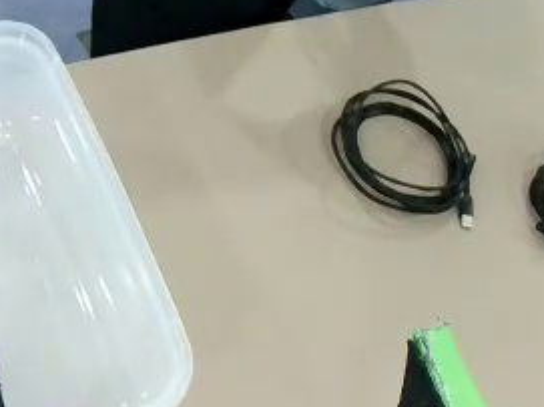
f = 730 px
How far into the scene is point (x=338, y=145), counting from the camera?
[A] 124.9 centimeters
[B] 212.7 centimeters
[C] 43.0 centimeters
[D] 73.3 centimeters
D

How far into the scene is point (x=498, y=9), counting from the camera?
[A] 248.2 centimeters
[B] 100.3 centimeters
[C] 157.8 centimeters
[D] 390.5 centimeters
B

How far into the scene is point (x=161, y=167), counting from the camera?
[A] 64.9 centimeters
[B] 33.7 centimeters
A

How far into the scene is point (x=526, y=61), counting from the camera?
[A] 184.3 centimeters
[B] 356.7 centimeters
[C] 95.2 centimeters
C

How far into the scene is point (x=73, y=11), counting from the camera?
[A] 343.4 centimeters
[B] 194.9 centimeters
B

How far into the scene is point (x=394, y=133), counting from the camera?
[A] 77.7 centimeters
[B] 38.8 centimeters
A

